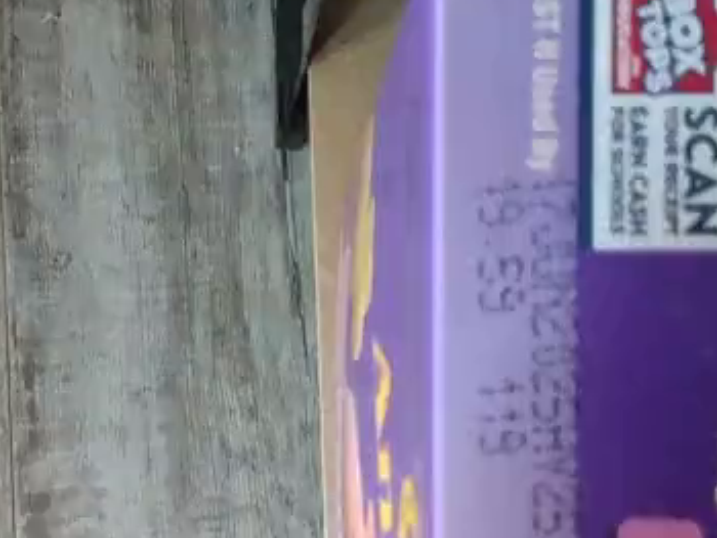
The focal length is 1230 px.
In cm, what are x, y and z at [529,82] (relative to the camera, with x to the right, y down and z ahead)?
(1.5, -1.6, 11.1)

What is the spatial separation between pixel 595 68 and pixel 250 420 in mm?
277

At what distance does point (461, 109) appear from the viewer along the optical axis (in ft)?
0.366

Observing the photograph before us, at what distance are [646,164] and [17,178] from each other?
294 millimetres

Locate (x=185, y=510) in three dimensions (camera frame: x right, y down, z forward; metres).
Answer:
(-0.052, 0.073, 0.369)

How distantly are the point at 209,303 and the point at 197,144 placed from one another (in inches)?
1.96

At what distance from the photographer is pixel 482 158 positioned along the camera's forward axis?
0.111m

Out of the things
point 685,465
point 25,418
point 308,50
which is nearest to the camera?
point 685,465

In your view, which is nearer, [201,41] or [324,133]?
[324,133]

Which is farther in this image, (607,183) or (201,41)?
(201,41)

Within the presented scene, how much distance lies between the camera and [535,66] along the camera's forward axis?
0.111m

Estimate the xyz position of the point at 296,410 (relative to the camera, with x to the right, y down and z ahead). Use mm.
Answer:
(-19, 43, 377)

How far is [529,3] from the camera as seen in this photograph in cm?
11.2

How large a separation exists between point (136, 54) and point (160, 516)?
142mm

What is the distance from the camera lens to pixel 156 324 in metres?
0.374

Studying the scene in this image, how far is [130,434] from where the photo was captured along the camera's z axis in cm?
37.0

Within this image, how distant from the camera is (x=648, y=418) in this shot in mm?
108

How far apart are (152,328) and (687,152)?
28.1cm

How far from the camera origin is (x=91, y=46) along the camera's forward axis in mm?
381

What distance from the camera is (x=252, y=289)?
14.93 inches

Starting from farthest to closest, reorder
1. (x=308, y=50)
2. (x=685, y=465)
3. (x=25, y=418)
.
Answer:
(x=25, y=418) → (x=308, y=50) → (x=685, y=465)

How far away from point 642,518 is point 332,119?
214mm
